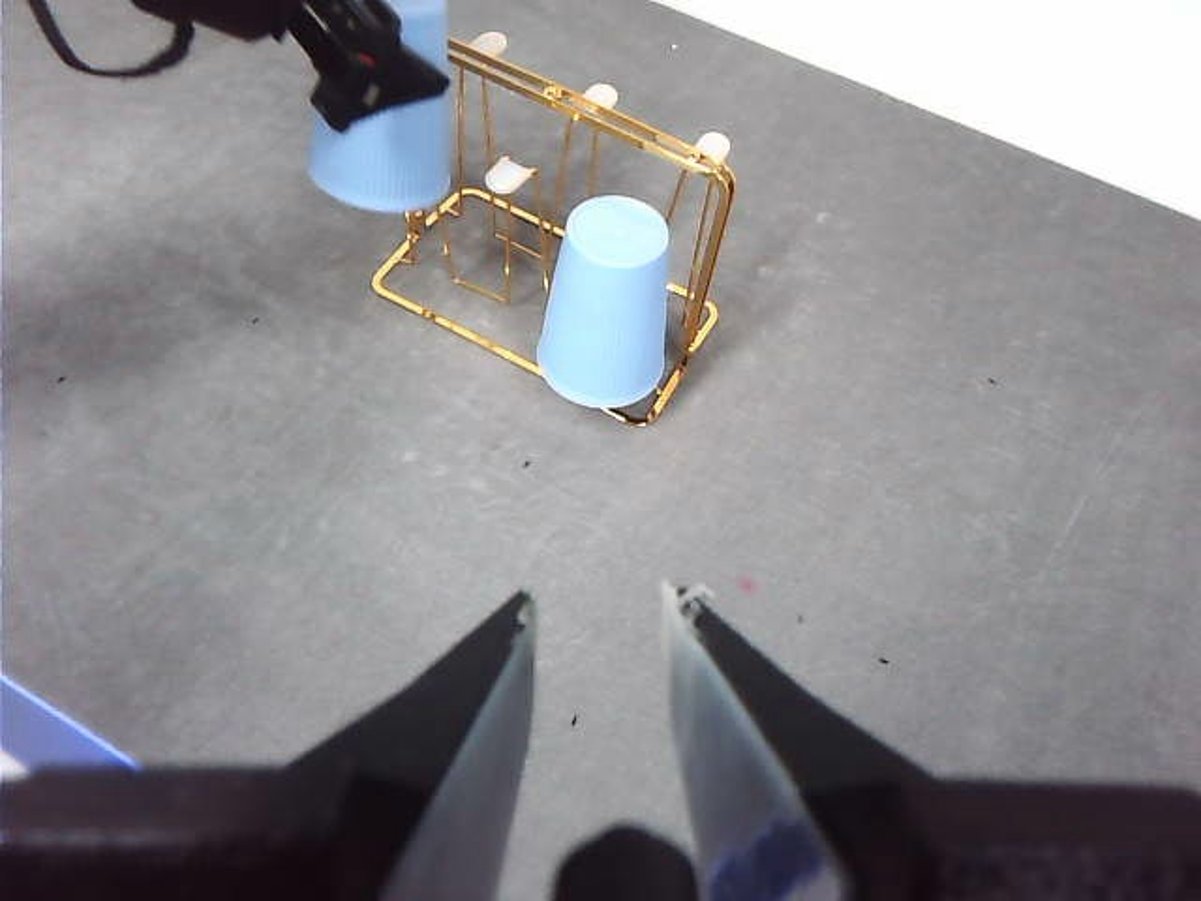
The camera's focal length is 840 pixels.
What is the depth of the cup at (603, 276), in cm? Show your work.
Real span: about 12.5 cm
Edges: (599, 406), (606, 196)
Span in the image = sqrt((606 - 599)^2 + (406 - 196)^2) = 210 px
Depth = focal length * real span / span in the image = 840 * 12.5 / 210 = 50.0 cm
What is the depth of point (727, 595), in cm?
50.9
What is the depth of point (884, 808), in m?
0.060
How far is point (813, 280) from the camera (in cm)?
65.4
